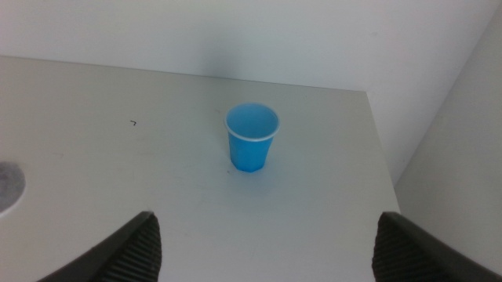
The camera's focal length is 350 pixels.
(1) The cup at pixel <252, 120> width? Roughly is fine.
Solution: About 58 millimeters.
(2) How long do you think the cup at pixel <252, 120> is? Roughly is fine.
Solution: Best guess, 89 millimeters.
(3) the depth at the cup at pixel <252, 120>? Roughly is fine.
Solution: 465 millimeters.
